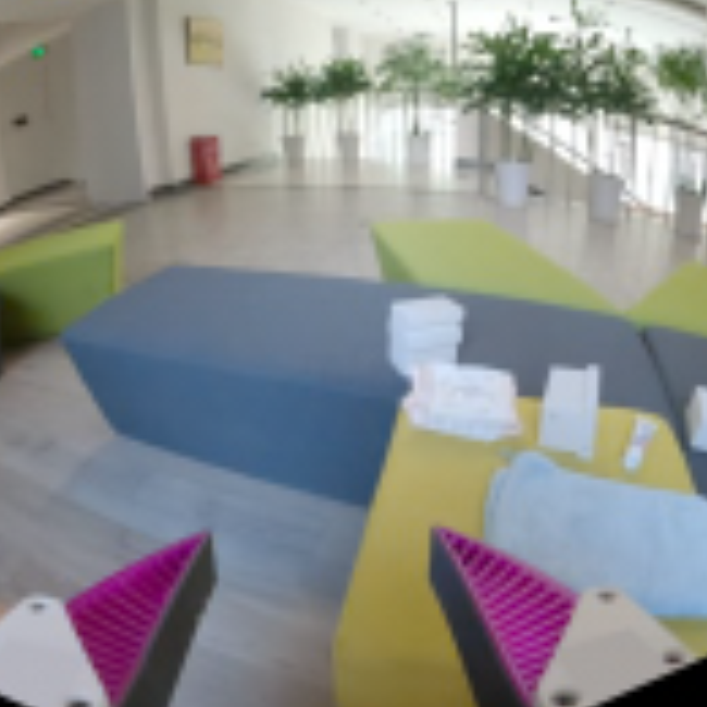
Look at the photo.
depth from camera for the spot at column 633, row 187 roughly 159.1 inches
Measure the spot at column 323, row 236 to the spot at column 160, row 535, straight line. roughly 96.8 inches
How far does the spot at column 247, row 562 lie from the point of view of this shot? roughly 35.2 inches
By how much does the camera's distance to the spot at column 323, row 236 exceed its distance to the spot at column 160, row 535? roughly 84.3 inches
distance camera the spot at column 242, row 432 roughly 39.3 inches
